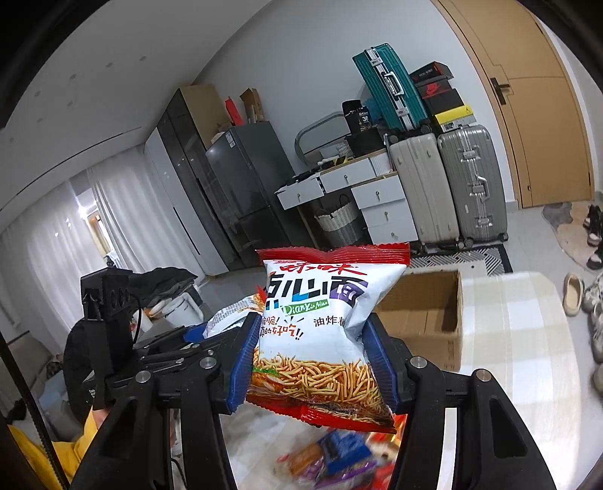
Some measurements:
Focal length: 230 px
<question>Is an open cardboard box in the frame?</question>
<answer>yes</answer>
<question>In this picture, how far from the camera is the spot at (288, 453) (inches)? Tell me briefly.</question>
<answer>I'd estimate 12.8 inches.</answer>
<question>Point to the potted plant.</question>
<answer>I can't answer that: there isn't a potted plant in the photo.</answer>
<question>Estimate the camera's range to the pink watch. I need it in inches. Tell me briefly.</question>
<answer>This image doesn't seem to have a pink watch in it.</answer>
